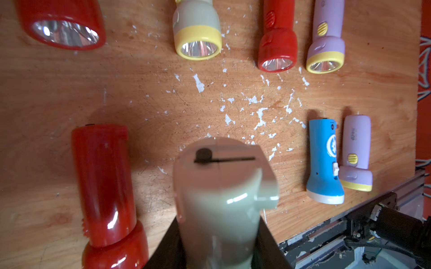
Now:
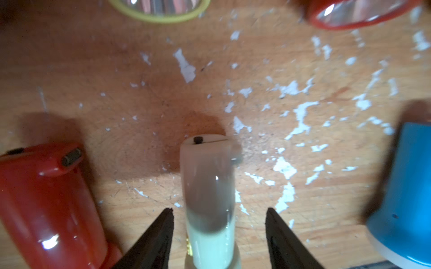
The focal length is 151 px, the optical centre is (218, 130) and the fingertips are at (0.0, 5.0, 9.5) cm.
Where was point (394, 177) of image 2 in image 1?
[311, 151]
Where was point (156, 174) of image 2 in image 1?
[175, 154]
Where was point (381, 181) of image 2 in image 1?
[307, 158]
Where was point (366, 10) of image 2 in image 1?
[280, 65]
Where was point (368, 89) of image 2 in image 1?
[289, 102]
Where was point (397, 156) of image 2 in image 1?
[310, 140]
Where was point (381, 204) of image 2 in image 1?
[310, 171]
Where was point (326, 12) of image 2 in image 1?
[265, 64]
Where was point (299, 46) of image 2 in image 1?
[255, 78]
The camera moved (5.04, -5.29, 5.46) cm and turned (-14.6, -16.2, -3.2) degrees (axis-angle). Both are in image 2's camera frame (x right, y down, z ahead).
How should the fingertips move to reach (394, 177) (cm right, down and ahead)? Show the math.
In image 1: (311, 151)
Lens distortion: small
Without the rotation = (311, 151) rotated by (14.6, 16.2, 3.2) degrees = (383, 120)
Parallax in y = 120 - 177 = -57 px
Pixels from centre = 120 - 130 = -10 px
Depth = (focal length × move down - pixels from centre × move ahead) / parallax = (151 × (-5.29) - (-10) × 5.46) / (-57) = (-798.79 - (-54.6)) / (-57) = -744.19 / (-57) = 13.1 cm
Right of the camera ≈ 15.4 cm
Down from the camera ≈ 3.9 cm
Offset = (right, down, depth) - fingertips = (15.4, 3.9, 13.1) - (0.0, 5.0, 9.5) = (15.4, -1.1, 3.6) cm
Would closing now pinch that exact spot? no
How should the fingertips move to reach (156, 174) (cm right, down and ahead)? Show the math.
In image 1: (175, 154)
Lens distortion: small
Without the rotation = (175, 154) rotated by (14.6, 16.2, 3.2) degrees = (219, 114)
Parallax in x = 219 - 156 = 63 px
Pixels from centre = 219 - 218 = 1 px
Depth = (focal length × move right - pixels from centre × move ahead) / parallax = (151 × 5.04 - 1 × 5.46) / 63 = (761.04 - 5.46) / 63 = 755.58 / 63 = 12.0 cm
Right of the camera ≈ -4.9 cm
Down from the camera ≈ 3.3 cm
Offset = (right, down, depth) - fingertips = (-4.9, 3.3, 12.0) - (0.0, 5.0, 9.5) = (-4.9, -1.7, 2.5) cm
Would closing now pinch that exact spot? no
